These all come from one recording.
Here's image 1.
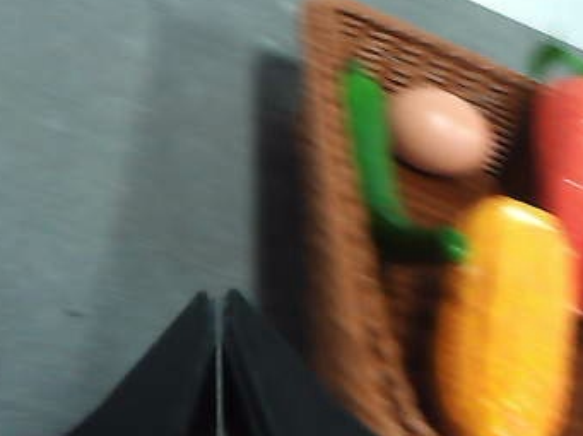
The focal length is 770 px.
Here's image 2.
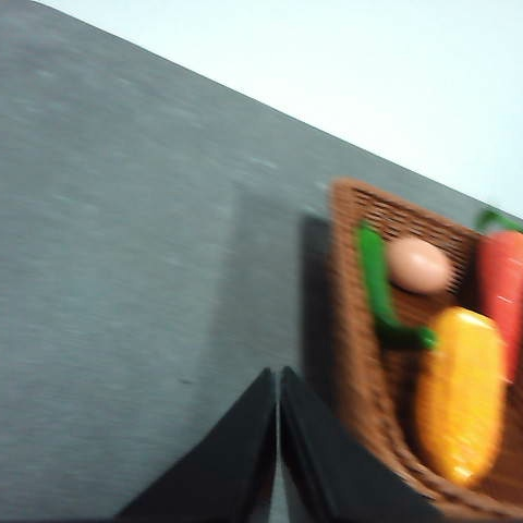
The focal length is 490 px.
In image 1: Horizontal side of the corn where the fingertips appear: left
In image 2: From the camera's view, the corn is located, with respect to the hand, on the right.
